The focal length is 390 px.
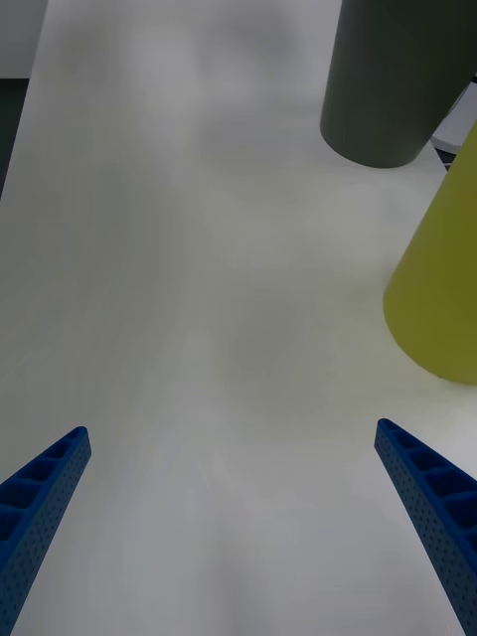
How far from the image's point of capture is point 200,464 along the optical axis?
1.090ft

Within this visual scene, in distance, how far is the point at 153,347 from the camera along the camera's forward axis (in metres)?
0.381

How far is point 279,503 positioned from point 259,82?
24.87 inches

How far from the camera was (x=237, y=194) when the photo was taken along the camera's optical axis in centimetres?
50.8

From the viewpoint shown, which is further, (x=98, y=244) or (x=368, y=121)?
(x=368, y=121)

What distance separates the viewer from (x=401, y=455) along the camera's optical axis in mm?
151

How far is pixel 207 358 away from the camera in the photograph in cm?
38.5

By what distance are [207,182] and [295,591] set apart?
45.3cm

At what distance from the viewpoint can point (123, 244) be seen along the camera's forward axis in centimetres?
43.9

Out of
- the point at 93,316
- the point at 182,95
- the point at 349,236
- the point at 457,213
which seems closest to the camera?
the point at 457,213

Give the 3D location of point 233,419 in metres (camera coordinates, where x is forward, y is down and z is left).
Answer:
(0.357, 0.090, 0.001)

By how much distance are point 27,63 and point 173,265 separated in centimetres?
194.6

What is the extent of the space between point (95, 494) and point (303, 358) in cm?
22.7

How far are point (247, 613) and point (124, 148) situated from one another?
531 mm

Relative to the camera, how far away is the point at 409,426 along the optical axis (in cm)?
38.6

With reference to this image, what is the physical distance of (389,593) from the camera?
31.0 cm

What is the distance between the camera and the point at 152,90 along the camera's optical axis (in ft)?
1.973

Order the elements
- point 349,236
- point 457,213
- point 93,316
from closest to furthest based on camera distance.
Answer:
point 457,213 < point 93,316 < point 349,236

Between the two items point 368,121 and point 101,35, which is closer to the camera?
point 368,121

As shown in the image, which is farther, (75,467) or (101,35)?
(101,35)

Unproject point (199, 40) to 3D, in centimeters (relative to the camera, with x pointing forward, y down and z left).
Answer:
(69.3, -50.5, 6.3)

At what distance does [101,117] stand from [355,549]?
0.602 metres

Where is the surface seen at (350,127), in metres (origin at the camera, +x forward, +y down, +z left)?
(0.535, -0.267, -0.160)
